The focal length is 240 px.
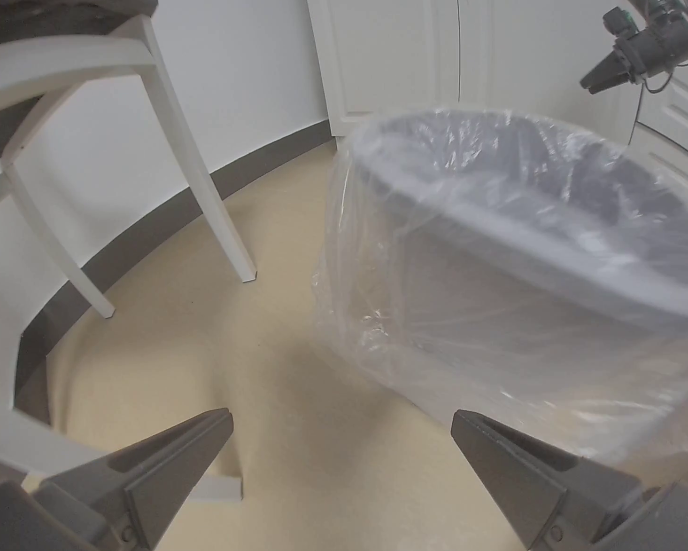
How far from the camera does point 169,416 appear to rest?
0.25 metres

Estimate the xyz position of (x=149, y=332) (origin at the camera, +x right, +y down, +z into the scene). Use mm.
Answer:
(-356, 99, 360)

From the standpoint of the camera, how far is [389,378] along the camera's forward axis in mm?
259

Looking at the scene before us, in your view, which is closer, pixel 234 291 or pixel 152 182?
pixel 234 291

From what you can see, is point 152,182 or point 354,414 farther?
point 152,182

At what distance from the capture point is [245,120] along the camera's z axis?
0.67 m

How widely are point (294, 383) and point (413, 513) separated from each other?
0.19 meters

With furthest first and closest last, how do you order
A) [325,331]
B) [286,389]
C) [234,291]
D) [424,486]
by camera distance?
1. [234,291]
2. [325,331]
3. [286,389]
4. [424,486]

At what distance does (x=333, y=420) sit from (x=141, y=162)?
716 millimetres

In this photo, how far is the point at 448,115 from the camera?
175mm

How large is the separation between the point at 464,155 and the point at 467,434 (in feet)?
0.68

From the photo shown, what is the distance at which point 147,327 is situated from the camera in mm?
368

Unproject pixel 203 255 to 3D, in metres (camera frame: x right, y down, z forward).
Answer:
(-0.320, -0.049, 0.505)

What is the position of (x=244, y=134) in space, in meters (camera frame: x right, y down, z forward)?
(-0.316, -0.459, 0.690)

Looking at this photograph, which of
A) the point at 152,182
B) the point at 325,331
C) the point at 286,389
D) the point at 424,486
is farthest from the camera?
the point at 152,182

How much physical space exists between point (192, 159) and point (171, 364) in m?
0.30

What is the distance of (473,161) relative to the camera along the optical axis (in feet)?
0.61

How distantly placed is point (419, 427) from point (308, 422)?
0.12 metres

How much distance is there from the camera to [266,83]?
2.194ft

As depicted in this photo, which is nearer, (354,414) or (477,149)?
(477,149)

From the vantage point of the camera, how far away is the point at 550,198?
0.18m

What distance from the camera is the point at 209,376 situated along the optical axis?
289 mm

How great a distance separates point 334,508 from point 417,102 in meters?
0.78
